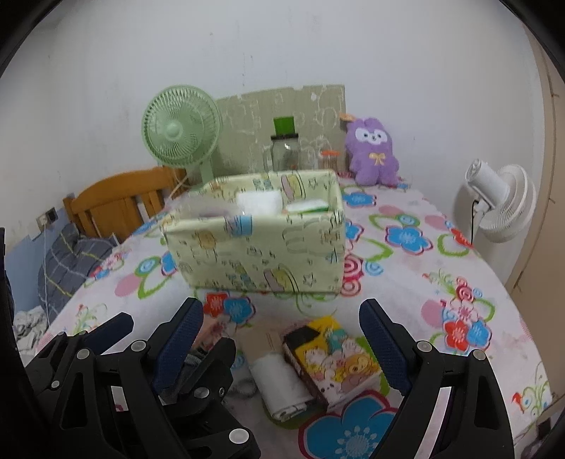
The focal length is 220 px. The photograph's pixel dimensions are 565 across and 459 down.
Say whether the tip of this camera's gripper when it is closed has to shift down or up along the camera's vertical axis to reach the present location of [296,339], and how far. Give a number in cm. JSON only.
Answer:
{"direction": "down", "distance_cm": 4.4}

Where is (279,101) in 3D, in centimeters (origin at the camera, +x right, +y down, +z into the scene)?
(-0.3, -42.4, 55.8)

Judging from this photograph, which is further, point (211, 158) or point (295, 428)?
point (211, 158)

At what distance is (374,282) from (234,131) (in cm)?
61.3

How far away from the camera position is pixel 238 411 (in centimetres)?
13.3

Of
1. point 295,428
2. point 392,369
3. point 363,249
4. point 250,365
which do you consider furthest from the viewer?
point 363,249

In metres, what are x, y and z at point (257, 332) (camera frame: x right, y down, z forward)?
(-0.021, 0.085, 0.193)

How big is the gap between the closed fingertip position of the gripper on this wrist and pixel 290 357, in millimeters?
65

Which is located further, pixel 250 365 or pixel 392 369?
pixel 250 365

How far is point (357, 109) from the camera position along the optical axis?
1.768 feet

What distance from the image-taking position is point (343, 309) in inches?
8.39

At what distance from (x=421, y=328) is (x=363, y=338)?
0.204ft

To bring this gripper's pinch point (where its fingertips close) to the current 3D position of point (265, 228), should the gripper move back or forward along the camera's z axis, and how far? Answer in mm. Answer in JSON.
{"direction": "forward", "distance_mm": 65}

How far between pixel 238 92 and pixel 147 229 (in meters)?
0.48

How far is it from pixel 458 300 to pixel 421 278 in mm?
59

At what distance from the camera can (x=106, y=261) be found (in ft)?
1.17

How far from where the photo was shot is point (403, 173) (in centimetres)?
61.9

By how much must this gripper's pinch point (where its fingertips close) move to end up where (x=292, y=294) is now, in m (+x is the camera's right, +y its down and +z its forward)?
(0.012, 0.023, 0.113)

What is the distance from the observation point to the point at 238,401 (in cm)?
14.1

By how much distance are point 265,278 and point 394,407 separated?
181 millimetres

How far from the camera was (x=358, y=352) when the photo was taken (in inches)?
5.64

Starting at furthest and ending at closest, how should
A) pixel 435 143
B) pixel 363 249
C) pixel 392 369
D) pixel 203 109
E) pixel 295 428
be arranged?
pixel 435 143, pixel 203 109, pixel 363 249, pixel 295 428, pixel 392 369

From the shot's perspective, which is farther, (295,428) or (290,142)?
(290,142)

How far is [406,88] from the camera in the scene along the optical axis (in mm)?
467

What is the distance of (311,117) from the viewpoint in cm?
57.4

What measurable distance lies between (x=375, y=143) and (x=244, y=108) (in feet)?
1.32

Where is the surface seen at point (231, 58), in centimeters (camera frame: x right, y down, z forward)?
(-15.2, -57.1, 48.4)
